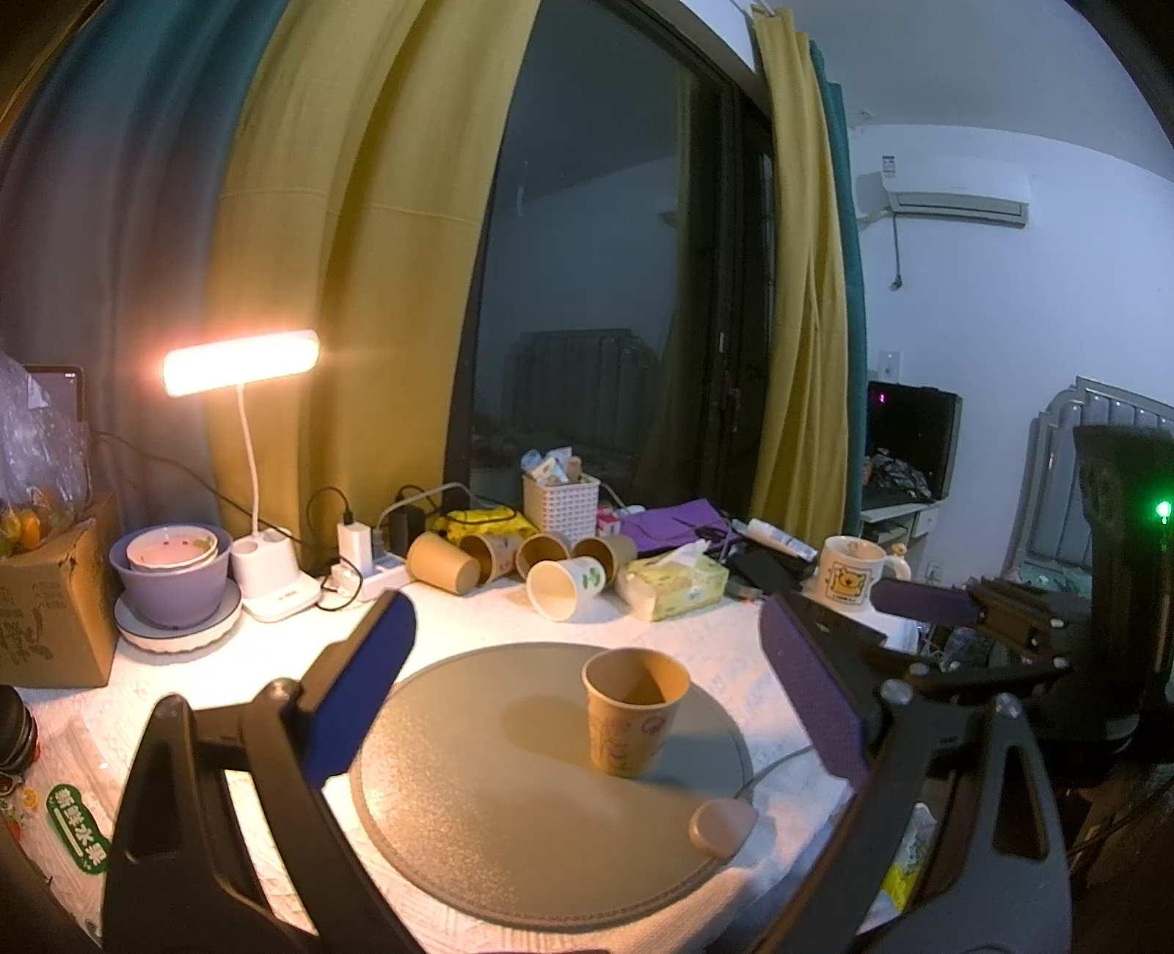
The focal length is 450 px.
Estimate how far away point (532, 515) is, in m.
0.726
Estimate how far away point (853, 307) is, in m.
1.111
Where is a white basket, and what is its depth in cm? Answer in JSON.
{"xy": [564, 508], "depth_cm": 70.0}
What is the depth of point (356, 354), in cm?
50.5
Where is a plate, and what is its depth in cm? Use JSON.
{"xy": [221, 617], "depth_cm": 35.9}
